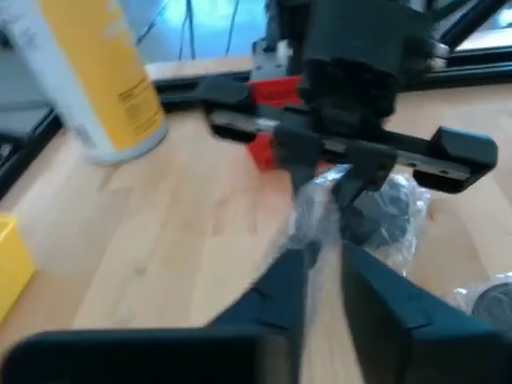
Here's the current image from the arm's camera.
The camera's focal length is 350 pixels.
L/R of the yellow bottle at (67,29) w.r.t. gripper = left
jaw tips to the yellow bottle forward along the tool axis (millimeters) = 257
